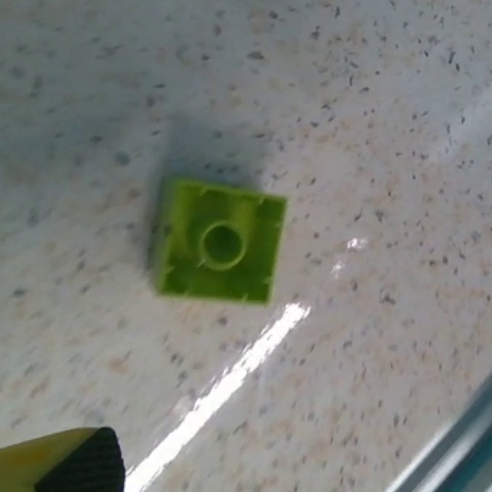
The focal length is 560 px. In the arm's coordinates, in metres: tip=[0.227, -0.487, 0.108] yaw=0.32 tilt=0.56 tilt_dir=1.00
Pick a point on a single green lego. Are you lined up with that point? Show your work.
Single green lego: at (220, 243)
Where the gripper would land: (205, 326)
Offset right in the image ≈ 0.001 m
Offset up in the image ≈ 0.028 m
Image right, in the arm's axes = (cos(yaw), sin(yaw)) = (cos(0.32), sin(0.32)) = (0.949, 0.315)
Image up, in the arm's axes = (-sin(yaw), cos(yaw)) = (-0.315, 0.949)
Move = offset right * image right + offset up * image up = 0.001 * (0.949, 0.315) + 0.028 * (-0.315, 0.949) = (-0.008, 0.027) m
Goal = tip + move = (0.227, -0.487) + (-0.008, 0.027) = (0.219, -0.460) m
Length of the move = sqrt((-0.008)^2 + 0.027^2) = 0.028 m
Lined up (within 0.02 m)? 0.028 >= 0.02, so no
